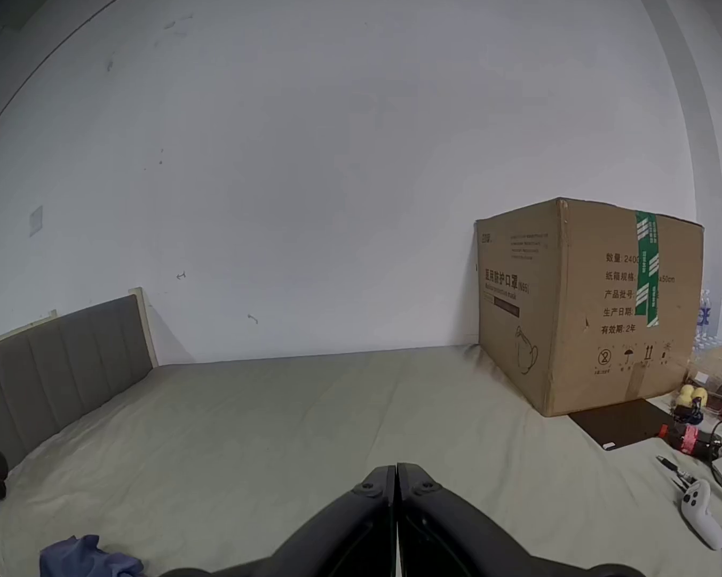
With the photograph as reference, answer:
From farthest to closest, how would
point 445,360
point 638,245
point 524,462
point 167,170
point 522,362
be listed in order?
point 167,170 → point 445,360 → point 522,362 → point 638,245 → point 524,462

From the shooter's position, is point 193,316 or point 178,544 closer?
point 178,544

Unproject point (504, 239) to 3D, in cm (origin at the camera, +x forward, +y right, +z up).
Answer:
(84.5, 42.4, 15.9)

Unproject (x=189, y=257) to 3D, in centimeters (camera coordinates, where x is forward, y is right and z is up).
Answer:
(120.4, -74.5, 15.4)

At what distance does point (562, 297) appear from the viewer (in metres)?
0.53

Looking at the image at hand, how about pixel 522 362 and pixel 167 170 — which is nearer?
pixel 522 362

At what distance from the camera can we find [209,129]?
113.3 cm

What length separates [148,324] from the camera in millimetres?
1242

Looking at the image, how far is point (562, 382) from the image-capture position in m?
0.55

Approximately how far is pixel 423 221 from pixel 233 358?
0.98 meters

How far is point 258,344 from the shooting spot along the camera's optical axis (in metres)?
1.23

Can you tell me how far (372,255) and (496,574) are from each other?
1.14 metres

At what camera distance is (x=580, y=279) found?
522mm

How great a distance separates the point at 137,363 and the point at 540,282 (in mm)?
1546

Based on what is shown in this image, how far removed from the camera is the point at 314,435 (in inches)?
24.18

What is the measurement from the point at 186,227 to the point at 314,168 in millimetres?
602

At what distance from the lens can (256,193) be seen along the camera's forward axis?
115.7cm

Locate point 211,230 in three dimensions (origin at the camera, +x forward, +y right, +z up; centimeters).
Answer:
(118.5, -63.0, 25.9)

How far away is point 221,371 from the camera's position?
1.09 m

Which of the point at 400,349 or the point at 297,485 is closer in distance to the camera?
the point at 297,485

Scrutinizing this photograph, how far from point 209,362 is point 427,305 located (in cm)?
95.6

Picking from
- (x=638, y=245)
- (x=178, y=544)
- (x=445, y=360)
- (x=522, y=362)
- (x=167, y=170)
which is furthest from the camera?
(x=167, y=170)

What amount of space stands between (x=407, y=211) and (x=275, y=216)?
51.1cm
